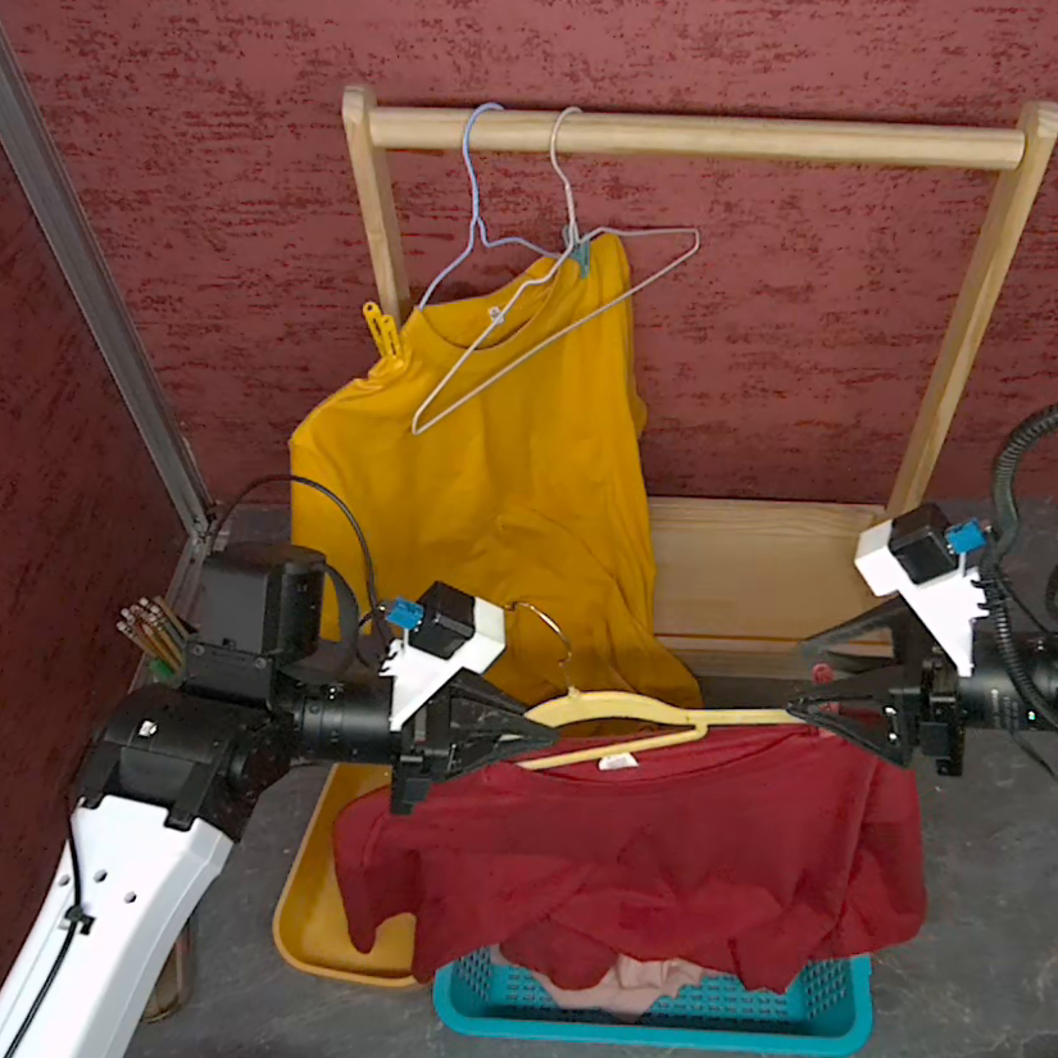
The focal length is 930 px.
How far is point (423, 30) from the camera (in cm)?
81.0
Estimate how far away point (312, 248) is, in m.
0.97
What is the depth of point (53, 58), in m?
0.83
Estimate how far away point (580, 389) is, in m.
0.97
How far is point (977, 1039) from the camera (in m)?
0.83
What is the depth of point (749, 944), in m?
0.78
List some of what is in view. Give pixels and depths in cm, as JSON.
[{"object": "pink printed t-shirt", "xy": [632, 986], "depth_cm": 80.8}, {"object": "white wire hanger", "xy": [613, 300], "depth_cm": 91.4}]
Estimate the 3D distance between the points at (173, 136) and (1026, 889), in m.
1.10
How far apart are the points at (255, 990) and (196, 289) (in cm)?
72.9
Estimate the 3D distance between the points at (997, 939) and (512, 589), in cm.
60.5
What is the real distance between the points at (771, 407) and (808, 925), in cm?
61.7
